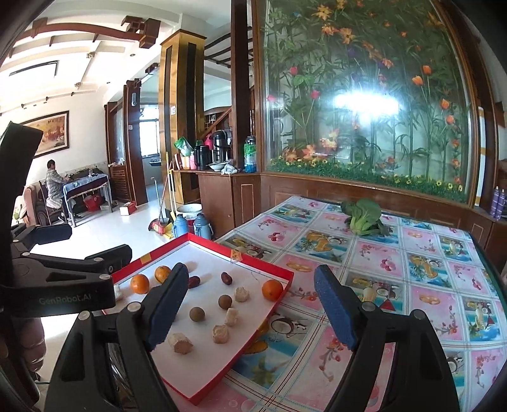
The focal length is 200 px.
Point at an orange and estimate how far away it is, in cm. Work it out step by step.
Location: (272, 288)
Edge pixels: (266, 298), (278, 280)
Size in pixels = √((278 − 266)² + (298 − 280)²) = 22 px
True size ≈ 3.4 cm
Depth = focal length × true size / size in pixels = 200 × 3.4 / 22 = 30.9 cm
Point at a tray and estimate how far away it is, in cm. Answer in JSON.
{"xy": [192, 375], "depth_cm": 16.4}
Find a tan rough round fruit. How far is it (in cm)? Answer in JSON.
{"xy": [224, 301], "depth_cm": 26.8}
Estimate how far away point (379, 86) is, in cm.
93.7
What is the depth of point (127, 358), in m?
0.042
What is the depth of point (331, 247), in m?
0.444
